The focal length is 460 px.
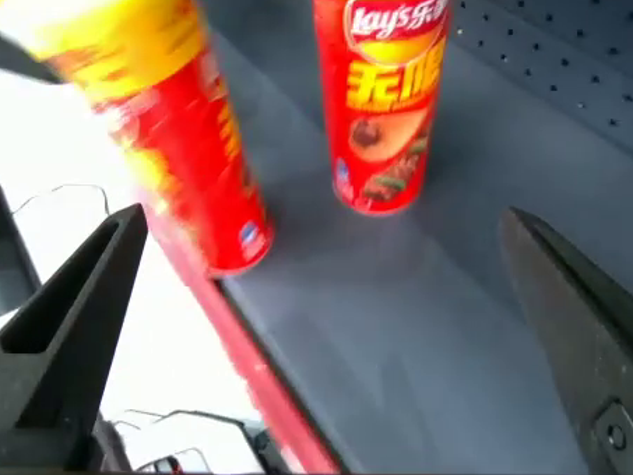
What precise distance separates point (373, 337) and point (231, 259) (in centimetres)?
10.2

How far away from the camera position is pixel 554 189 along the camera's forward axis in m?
0.331

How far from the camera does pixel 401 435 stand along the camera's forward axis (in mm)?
261

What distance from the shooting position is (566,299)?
0.097 meters

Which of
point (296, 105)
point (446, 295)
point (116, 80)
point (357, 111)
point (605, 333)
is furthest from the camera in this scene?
point (296, 105)

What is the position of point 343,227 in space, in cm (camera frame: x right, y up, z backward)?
(1.8, 0.7, -33.2)

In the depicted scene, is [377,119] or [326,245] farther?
[326,245]

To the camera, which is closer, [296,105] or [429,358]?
[429,358]

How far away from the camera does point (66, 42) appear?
0.144m

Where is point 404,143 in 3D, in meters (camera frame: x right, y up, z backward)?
(0.050, 0.054, -0.267)

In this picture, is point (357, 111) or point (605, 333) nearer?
point (605, 333)

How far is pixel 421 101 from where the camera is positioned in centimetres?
24.3

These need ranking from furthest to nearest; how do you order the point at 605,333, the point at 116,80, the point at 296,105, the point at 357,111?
the point at 296,105 > the point at 357,111 > the point at 116,80 > the point at 605,333

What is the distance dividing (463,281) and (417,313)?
0.122ft

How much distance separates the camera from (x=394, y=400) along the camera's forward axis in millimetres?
270

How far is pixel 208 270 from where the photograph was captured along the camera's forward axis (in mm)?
311

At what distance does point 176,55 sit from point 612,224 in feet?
0.958

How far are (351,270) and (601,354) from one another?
229 millimetres

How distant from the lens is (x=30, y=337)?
3.14 inches

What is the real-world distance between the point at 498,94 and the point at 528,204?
10.5 centimetres

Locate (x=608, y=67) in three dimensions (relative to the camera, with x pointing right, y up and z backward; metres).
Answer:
(0.195, 0.114, -0.322)

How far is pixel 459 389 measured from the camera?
27.1 cm

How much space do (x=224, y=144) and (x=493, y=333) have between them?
194 millimetres
